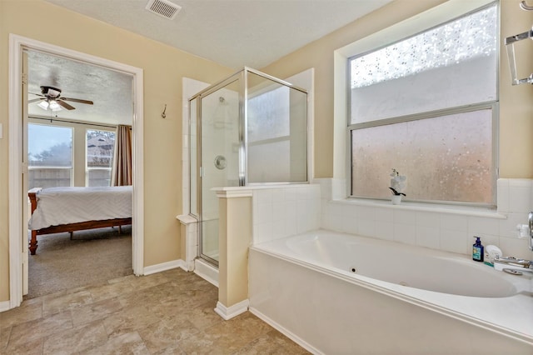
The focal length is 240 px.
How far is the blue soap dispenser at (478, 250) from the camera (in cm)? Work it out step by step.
Edges: (478, 236), (478, 261)
Actual size ≈ 16.0 cm
Apparent size = 261 - 236 = 25 px
Distance from the camera = focal length × actual size / apparent size = 240 × 16.0 / 25 = 153.6 cm
